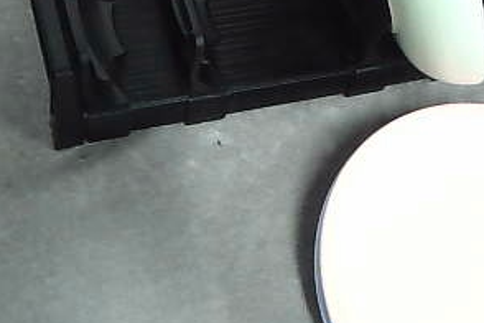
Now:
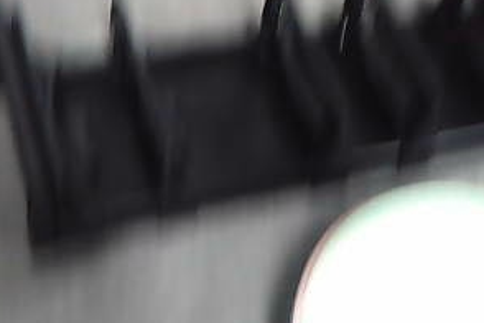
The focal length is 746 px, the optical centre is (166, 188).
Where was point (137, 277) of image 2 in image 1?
[162, 183]
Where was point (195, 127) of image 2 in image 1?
[226, 29]
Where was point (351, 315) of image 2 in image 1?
[381, 228]
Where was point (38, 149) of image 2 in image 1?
[65, 42]
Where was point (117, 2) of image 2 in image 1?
out of view
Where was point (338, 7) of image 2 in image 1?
out of view
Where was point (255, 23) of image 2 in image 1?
out of view
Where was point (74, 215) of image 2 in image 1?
[100, 115]
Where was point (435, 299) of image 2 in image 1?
[468, 215]
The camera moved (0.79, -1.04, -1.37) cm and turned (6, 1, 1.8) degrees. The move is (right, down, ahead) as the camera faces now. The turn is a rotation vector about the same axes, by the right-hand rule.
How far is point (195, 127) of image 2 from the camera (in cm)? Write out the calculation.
In image 1: (226, 29)
Lens distortion: small
With the camera's turn undone = (226, 29) rotated by (-6, -1, -1.8) degrees = (208, 108)
Shift in y = 108 - 127 = -19 px
Pixels from centre = 108 - 188 = -80 px
Depth = (focal length * move down - pixels from centre * move ahead) / shift = (746 * (-1.04) - (-80) * (-1.37)) / (-19) = (-775.84 - 109.6) / (-19) = -885.44 / (-19) = 46.6 cm
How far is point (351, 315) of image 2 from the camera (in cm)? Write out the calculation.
In image 1: (381, 228)
Lens distortion: small
With the camera's turn undone = (381, 228) rotated by (-6, -1, -1.8) degrees = (372, 300)
Shift in x = 372 - 351 = 21 px
Pixels from centre = 372 - 166 = 206 px
Depth = (focal length * move right - pixels from centre * move ahead) / shift = (746 * 0.79 - 206 * (-1.37)) / 21 = (589.34 - (-282.22)) / 21 = 871.56 / 21 = 41.5 cm
